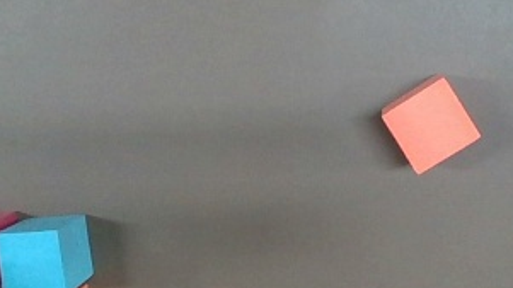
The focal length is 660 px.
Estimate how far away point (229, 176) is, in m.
0.625
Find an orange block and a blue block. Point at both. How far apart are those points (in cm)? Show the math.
Orange block: pixel (430, 123), depth ≈ 55.0 cm
Blue block: pixel (43, 251), depth ≈ 57.9 cm
Offset across the image ≈ 35.5 cm
Depth offset = 57.9 - 55.0 = 2.9 cm
Straight-line distance = √(offset across the image² + depth offset²) = √(35.5² + 2.9²) = 35.6 cm
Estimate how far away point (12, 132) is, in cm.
62.9
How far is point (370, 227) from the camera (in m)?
0.624
